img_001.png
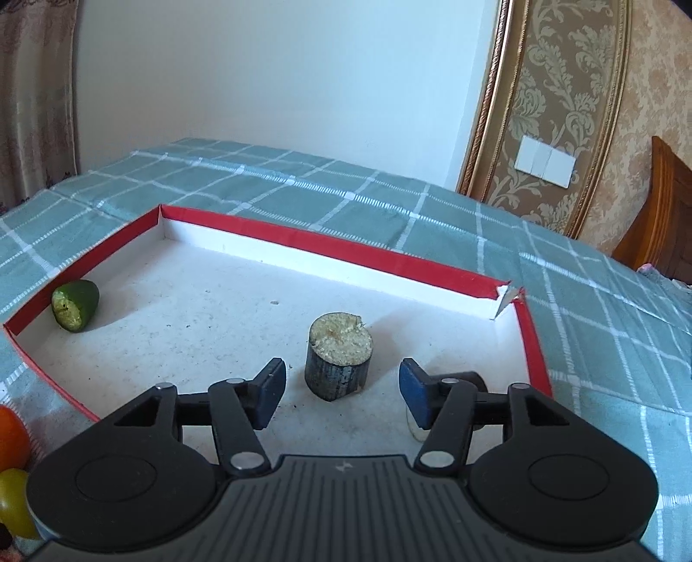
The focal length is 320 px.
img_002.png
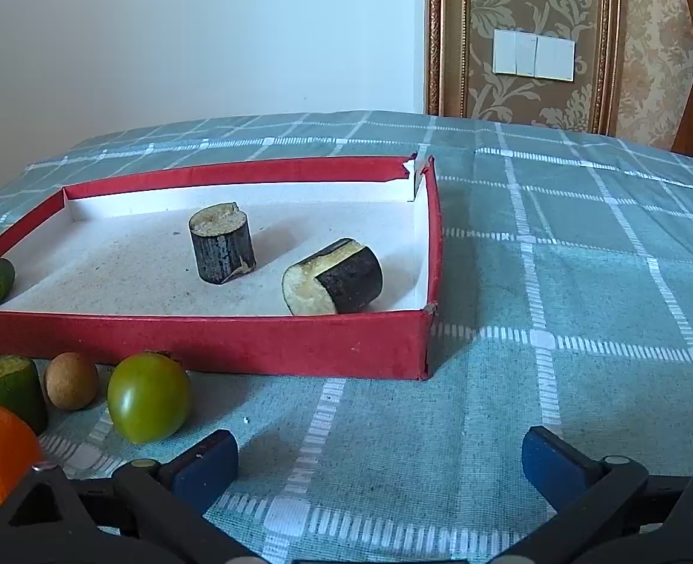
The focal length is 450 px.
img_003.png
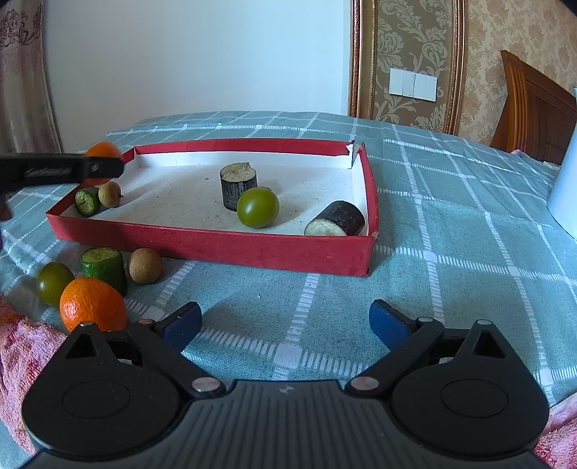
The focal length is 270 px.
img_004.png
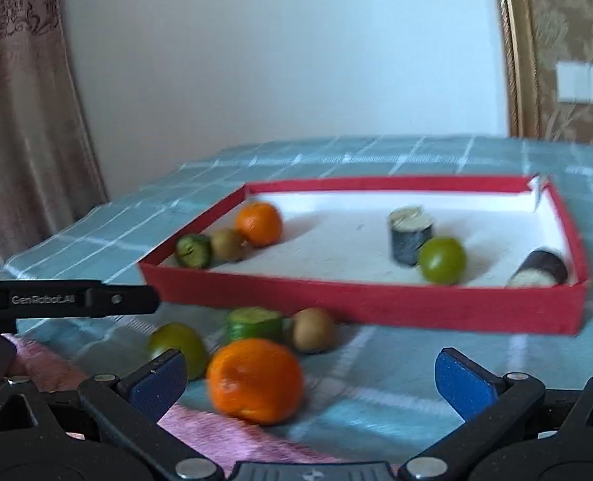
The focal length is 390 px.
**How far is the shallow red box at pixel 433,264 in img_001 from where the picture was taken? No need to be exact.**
240 millimeters.

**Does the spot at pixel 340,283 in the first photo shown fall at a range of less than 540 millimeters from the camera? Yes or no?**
Yes.

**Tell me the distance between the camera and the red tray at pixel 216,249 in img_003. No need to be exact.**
179 millimeters.

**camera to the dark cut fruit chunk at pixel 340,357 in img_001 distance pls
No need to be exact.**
157 millimeters.

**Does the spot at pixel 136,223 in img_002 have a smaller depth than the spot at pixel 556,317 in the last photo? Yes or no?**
No.

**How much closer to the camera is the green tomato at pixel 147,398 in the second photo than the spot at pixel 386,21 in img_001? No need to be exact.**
425 millimeters.

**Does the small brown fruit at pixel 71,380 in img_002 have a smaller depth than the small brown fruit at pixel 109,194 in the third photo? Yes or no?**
Yes.

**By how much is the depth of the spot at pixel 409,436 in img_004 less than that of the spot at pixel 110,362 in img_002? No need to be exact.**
36 millimeters.

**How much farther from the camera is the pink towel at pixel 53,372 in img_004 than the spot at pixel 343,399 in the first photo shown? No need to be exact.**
43 millimeters.

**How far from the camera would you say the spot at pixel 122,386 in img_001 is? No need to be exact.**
146 millimeters.

